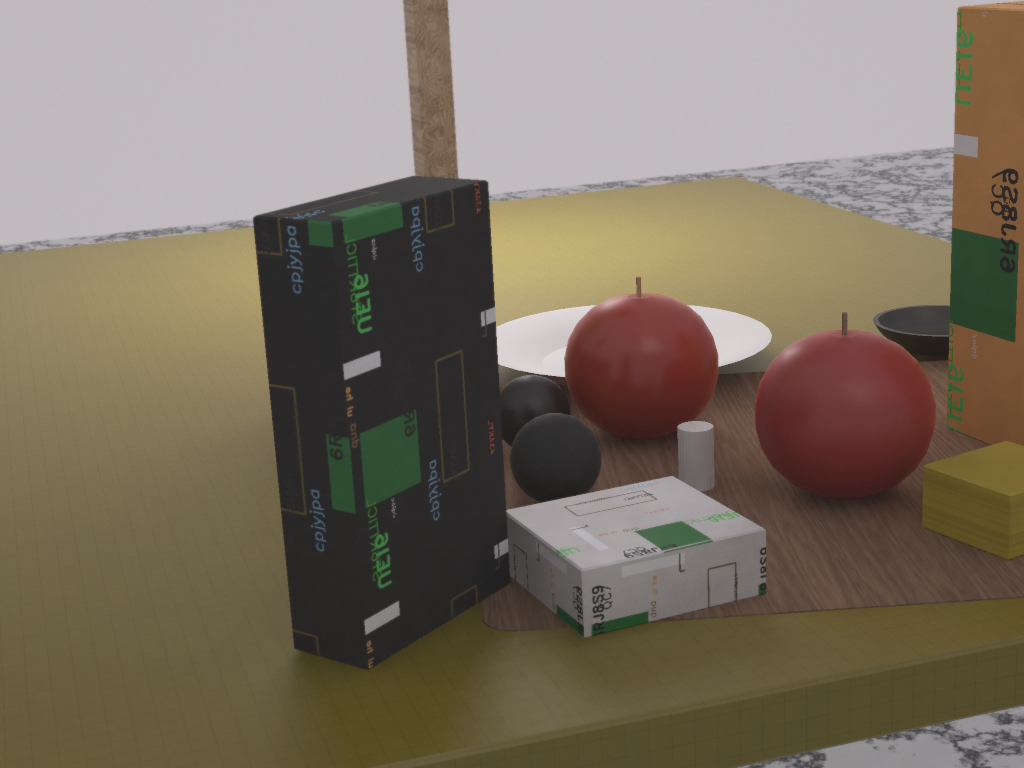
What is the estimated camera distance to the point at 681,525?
0.651 metres

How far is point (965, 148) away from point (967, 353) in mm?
102

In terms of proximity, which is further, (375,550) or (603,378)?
(603,378)

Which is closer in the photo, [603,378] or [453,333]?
[453,333]

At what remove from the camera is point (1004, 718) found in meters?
1.852

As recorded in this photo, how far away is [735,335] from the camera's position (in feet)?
3.261

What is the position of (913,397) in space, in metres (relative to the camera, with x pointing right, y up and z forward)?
(0.177, -0.006, 0.719)

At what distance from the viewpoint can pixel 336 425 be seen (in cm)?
58.1

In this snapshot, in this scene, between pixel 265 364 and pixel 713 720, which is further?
pixel 265 364

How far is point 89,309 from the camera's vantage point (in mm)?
1212

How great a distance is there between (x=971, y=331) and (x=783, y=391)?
13.9cm

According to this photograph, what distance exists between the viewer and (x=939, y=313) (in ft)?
3.334

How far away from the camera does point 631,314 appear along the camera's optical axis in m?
0.821

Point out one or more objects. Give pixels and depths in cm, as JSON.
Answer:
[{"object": "box", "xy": [635, 554], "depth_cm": 62.5}, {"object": "cap", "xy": [696, 454], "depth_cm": 76.5}]

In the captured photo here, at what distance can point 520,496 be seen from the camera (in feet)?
2.547

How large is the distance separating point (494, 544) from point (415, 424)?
0.257 feet

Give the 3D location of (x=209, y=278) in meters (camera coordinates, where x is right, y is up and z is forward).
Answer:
(-0.241, 0.084, 1.297)

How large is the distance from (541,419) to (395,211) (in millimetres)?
193
